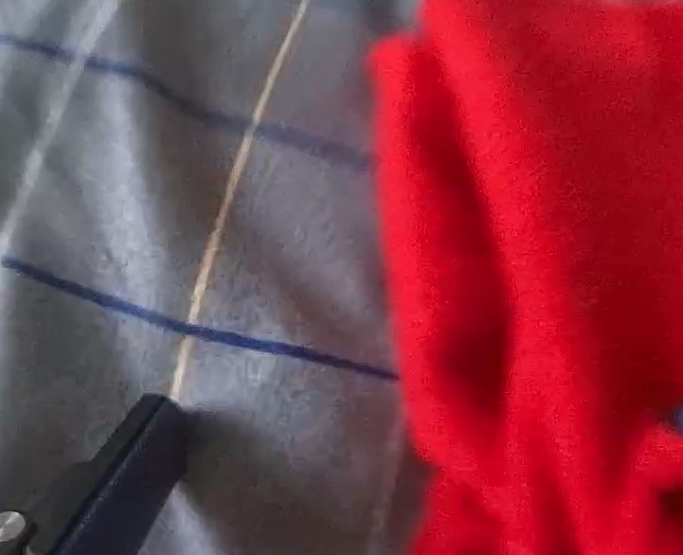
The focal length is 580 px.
Input: Please verify whether the lens is less than 18cm from the surface at x=99, y=310. (yes/no)
Output: yes
Input: Find the distance between the surface at x=12, y=271 and the camera.
Output: 10.9cm
Input: From this vantage point, how far off is the surface at x=483, y=62?
Output: 12.5cm
Input: please estimate depth for the surface at x=386, y=471
Output: 11.5cm
Input: What's the range from the camera to the surface at x=371, y=387?
Output: 12.0cm
Input: 5cm — is the surface at x=511, y=413 closer than that to the camera? (yes/no)
Output: no
